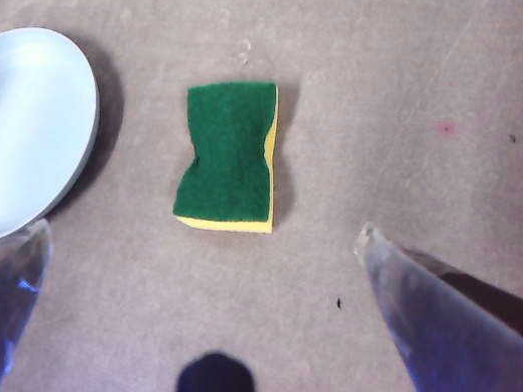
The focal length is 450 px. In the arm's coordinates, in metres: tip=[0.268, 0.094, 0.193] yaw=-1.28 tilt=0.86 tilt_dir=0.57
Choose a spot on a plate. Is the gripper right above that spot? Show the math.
Plate: at (0, 135)
Spot straight below the gripper: (291, 306)
Error right in the image ≈ -0.251 m
Error up in the image ≈ 0.151 m
Image right, in the arm's axes = (cos(yaw), sin(yaw)) = (cos(-1.28), sin(-1.28)) = (0.287, -0.958)
Image up, in the arm's axes = (-sin(yaw), cos(yaw)) = (0.958, 0.287)
Move = error right * image right + error up * image up = -0.251 * (0.287, -0.958) + 0.151 * (0.958, 0.287) = (0.073, 0.284) m
Target = tip + move = (0.268, 0.094) + (0.073, 0.284) = (0.341, 0.378) m
Length of the move = sqrt(0.073^2 + 0.284^2) = 0.293 m
Lined up (within 0.02 m)? 0.293 >= 0.02, so no
